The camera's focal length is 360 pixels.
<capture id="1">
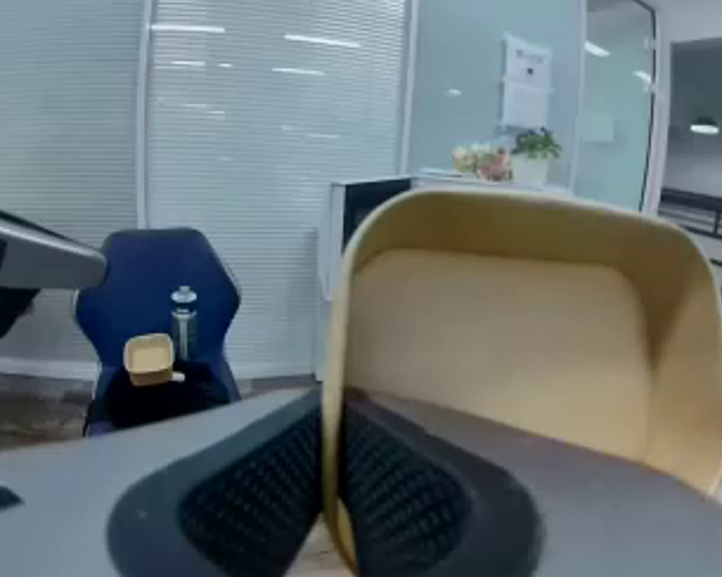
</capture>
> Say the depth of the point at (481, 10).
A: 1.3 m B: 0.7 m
A: 1.3 m
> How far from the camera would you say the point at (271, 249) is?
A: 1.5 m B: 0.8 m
A: 1.5 m
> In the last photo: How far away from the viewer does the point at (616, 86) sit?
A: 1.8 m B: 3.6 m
A: 1.8 m
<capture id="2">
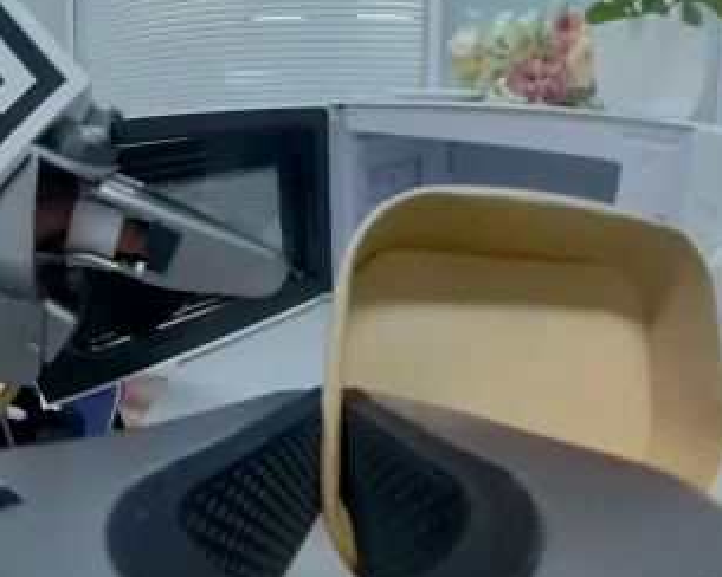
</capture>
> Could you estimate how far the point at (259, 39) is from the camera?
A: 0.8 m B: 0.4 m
A: 0.8 m
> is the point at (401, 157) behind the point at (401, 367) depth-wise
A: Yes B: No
A: Yes
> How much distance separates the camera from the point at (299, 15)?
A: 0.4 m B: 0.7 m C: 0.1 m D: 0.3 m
B: 0.7 m
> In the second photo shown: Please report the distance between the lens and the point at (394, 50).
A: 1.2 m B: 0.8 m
B: 0.8 m
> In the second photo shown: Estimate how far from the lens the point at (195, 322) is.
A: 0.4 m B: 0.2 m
A: 0.4 m
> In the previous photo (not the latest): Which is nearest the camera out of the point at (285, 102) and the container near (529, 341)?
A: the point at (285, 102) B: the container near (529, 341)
B: the container near (529, 341)
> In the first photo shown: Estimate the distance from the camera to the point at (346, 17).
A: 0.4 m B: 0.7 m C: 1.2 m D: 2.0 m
C: 1.2 m
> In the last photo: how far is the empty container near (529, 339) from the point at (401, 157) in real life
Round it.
0.4 m
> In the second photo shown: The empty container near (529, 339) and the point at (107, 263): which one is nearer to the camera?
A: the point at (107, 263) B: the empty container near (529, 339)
A: the point at (107, 263)
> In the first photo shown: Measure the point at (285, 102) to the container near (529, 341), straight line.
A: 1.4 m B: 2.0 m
A: 1.4 m
